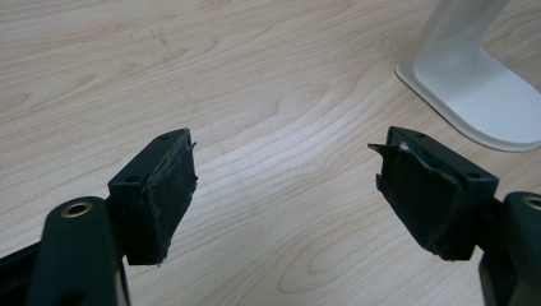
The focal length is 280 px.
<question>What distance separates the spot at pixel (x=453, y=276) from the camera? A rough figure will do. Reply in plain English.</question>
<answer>18 centimeters from the camera.</answer>
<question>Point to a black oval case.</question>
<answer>I can't tell, because I don't see any black oval case.</answer>
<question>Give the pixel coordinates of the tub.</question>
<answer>I'd need a view that shows the tub, and this one doesn't.</answer>
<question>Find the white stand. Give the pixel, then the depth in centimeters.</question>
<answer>(x=476, y=96), 25 centimeters</answer>
